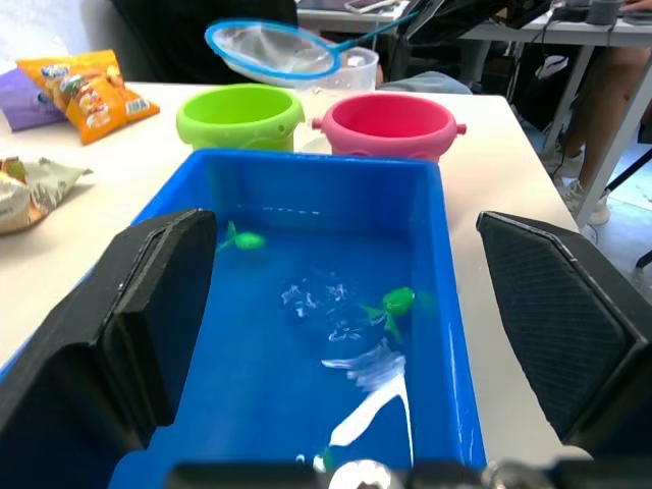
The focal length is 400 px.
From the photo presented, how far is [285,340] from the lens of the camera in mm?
253

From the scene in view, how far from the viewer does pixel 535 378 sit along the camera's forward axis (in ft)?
0.253

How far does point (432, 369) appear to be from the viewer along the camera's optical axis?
191 millimetres

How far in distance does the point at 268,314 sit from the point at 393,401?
3.94 inches

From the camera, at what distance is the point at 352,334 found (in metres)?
0.255

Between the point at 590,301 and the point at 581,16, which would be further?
the point at 581,16

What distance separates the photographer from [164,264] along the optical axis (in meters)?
0.065

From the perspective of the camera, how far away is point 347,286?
289 mm

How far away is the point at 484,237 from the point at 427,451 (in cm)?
12.6

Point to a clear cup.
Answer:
[352,69]

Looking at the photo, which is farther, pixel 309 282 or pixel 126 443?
pixel 309 282

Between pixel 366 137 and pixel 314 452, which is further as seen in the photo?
pixel 366 137

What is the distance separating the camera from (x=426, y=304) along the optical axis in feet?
0.714

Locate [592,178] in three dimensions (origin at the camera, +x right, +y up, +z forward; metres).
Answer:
(0.884, 0.205, 1.296)

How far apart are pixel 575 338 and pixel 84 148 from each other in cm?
60.6

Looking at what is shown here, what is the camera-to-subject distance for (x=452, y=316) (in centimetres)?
18.6

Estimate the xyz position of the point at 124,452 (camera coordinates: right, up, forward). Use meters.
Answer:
(-0.033, -0.035, 0.066)

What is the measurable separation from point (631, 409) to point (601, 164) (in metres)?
1.470
